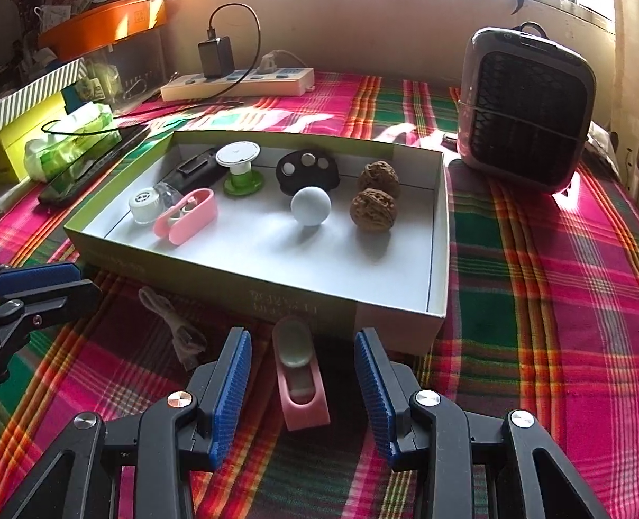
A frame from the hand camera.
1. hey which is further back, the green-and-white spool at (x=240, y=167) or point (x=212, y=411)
the green-and-white spool at (x=240, y=167)
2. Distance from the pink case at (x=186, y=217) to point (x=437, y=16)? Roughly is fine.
approximately 51 cm
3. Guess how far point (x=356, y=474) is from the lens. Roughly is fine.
approximately 11 cm
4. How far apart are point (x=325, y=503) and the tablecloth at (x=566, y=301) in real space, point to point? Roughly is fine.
approximately 18 cm
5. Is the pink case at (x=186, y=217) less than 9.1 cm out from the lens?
no
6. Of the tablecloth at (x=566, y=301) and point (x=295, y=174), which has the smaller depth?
the tablecloth at (x=566, y=301)
